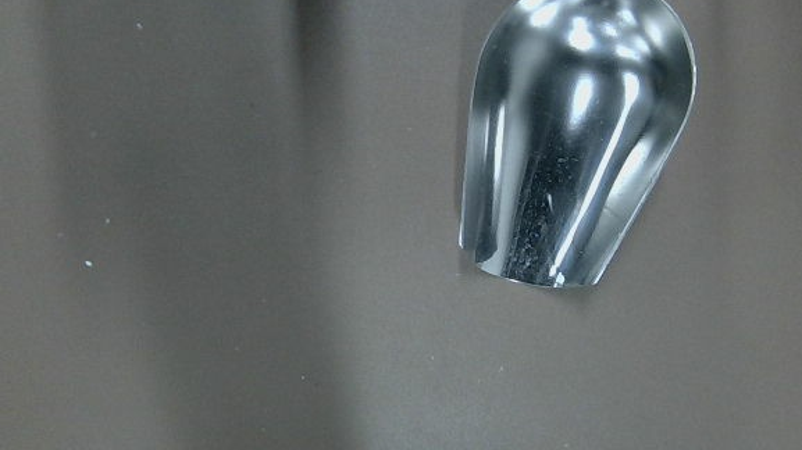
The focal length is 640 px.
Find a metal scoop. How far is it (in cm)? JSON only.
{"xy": [585, 78], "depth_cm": 29.2}
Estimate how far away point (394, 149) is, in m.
0.319
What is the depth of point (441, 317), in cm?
32.7
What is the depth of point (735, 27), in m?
0.321
